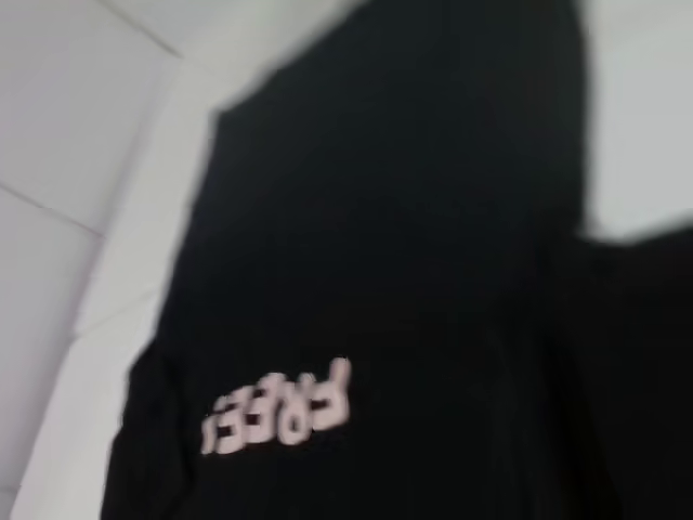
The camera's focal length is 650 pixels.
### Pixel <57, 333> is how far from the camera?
39.5 in.

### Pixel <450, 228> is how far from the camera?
16.9 in.

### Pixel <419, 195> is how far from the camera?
18.5 in.

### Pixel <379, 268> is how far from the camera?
18.5 in.

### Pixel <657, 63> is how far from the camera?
14.2 in.

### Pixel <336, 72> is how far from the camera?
26.6 in.

